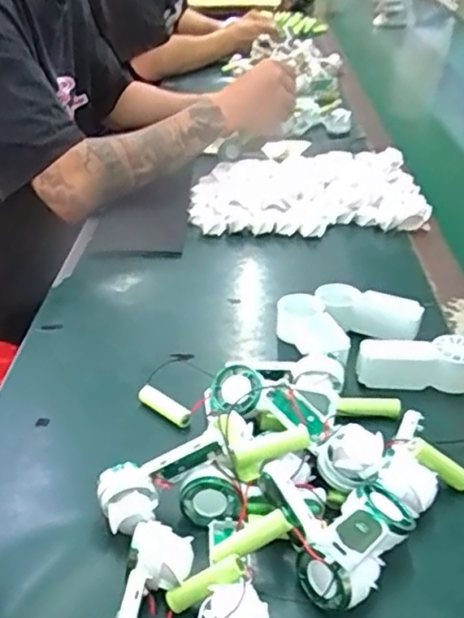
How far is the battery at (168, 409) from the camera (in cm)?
52.5
